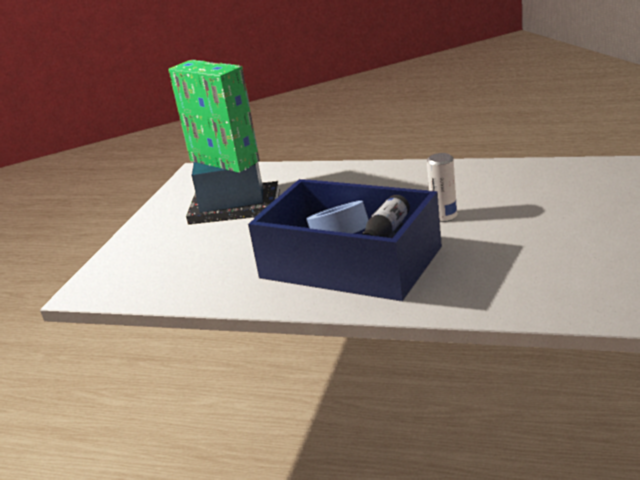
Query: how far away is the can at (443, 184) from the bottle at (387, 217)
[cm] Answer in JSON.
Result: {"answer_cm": 21}
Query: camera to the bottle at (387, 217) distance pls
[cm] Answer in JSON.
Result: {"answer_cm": 146}
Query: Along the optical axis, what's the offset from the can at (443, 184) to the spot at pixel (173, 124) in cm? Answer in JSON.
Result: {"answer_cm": 314}
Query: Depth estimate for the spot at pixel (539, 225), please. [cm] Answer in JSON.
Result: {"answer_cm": 159}
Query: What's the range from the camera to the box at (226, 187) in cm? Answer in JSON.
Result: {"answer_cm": 178}
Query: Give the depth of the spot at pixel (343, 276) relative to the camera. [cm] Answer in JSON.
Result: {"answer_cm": 146}
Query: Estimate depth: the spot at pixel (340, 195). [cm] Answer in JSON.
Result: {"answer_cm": 162}
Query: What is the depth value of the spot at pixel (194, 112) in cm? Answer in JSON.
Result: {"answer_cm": 175}
